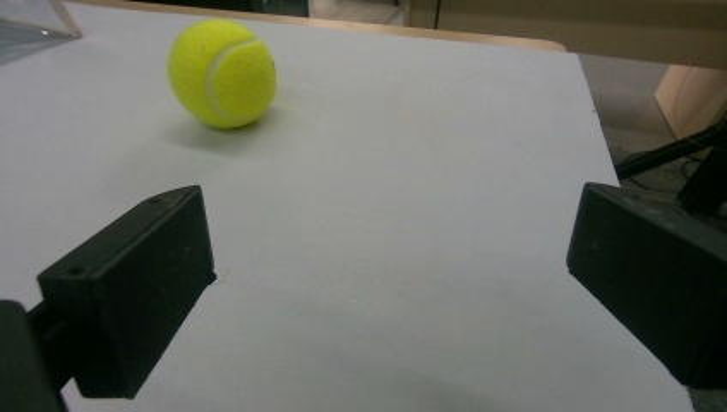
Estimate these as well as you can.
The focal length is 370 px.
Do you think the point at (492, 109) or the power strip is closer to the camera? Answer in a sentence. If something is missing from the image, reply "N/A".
N/A
What distance separates the point at (259, 136) from the camera? Answer in a sentence.
It's roughly 25.1 centimeters from the lens.
Give the pixel coordinates of the ball. If something is missing from the image, reply "N/A".
(223, 74)
